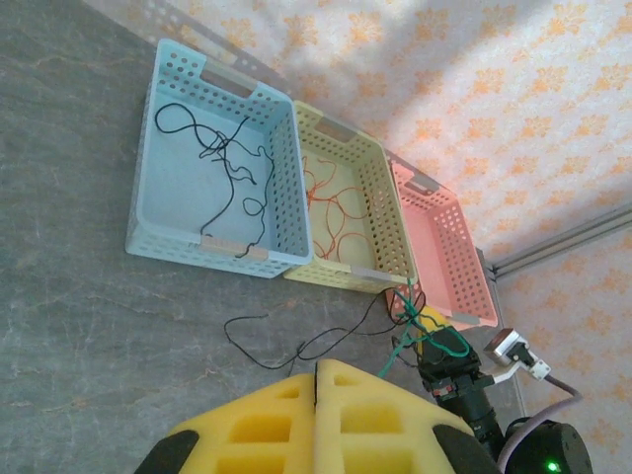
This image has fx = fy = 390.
Need the farther of the surface at (521, 223) and the surface at (462, 112) from the camera.
the surface at (521, 223)
Need the farther of the surface at (184, 325) and the surface at (227, 198) from the camera.
the surface at (227, 198)
Need the farther of the surface at (524, 435) and the surface at (137, 111) from the camera.
the surface at (137, 111)
the depth at the surface at (527, 211) (cm)? Round it.
87 cm
Any idea how far the surface at (521, 223) is from the surface at (527, 211) (cm)? Round it.
4 cm
